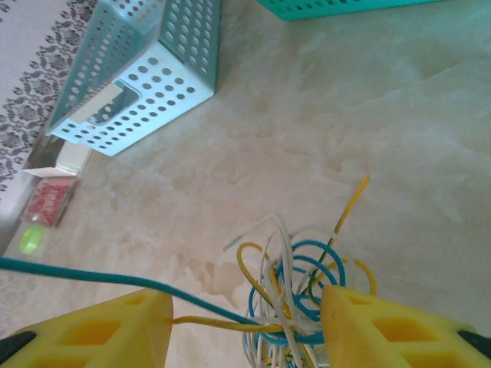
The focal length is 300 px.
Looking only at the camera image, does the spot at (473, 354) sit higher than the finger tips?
No.
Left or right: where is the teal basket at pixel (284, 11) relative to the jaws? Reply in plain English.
Confirmed: right.
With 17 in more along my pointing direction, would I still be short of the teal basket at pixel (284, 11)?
No
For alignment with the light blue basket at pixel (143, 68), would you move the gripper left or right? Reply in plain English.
Hmm, left.
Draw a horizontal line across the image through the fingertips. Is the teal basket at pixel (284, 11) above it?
Yes.
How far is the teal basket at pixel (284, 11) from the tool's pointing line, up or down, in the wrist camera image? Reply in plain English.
Target offset 3.8 in up.
